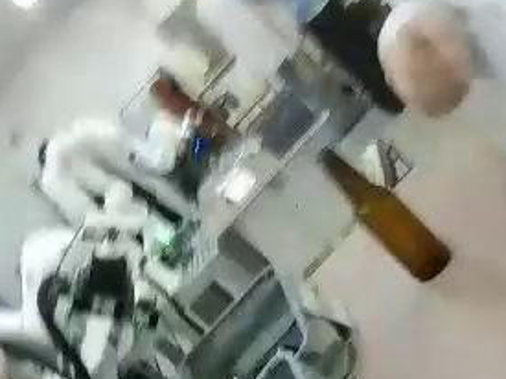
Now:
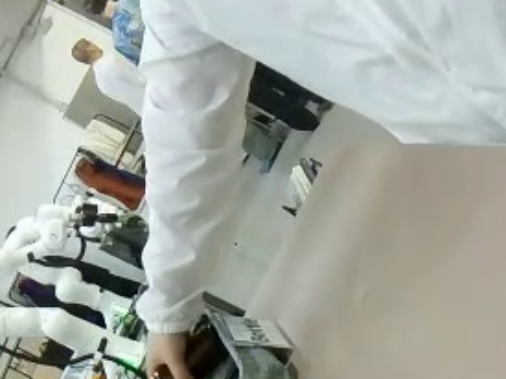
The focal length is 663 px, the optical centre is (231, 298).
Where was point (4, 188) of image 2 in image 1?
[76, 86]
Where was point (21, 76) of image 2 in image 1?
out of view
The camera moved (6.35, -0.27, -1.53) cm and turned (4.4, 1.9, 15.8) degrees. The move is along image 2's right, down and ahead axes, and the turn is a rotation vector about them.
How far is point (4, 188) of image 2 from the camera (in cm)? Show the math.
Same point in image 1: (76, 86)
Lens distortion: too large to triangulate
Depth ≈ 529.3 cm
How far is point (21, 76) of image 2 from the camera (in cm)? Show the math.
Same point in image 1: out of view, so can't triangulate
Depth ≈ 522.8 cm
